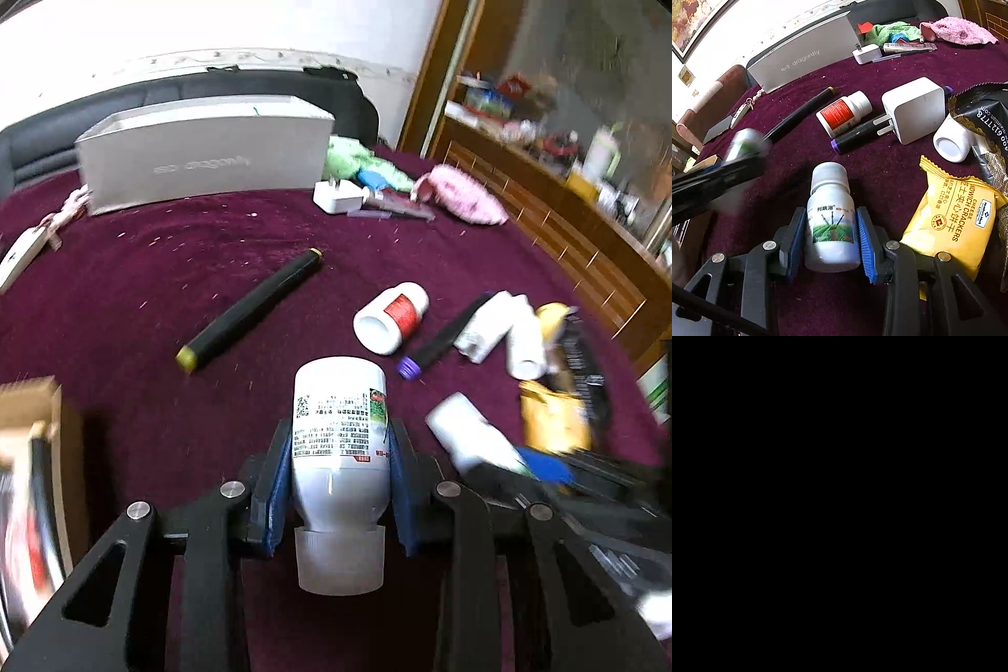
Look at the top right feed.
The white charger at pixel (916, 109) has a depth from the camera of 121 millimetres.
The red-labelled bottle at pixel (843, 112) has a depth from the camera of 171 millimetres.
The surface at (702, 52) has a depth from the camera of 1183 millimetres.
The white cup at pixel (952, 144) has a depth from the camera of 104 millimetres.
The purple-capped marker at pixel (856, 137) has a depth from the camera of 162 millimetres.
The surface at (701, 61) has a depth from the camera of 1279 millimetres.
